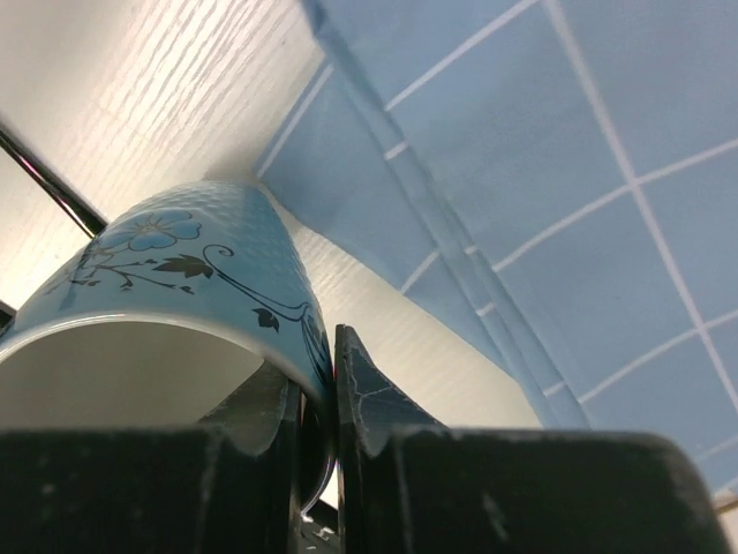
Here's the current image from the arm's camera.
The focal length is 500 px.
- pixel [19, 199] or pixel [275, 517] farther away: Pixel [19, 199]
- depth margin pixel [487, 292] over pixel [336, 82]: 4.4 cm
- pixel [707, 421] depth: 26.1 cm
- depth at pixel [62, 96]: 18.9 cm
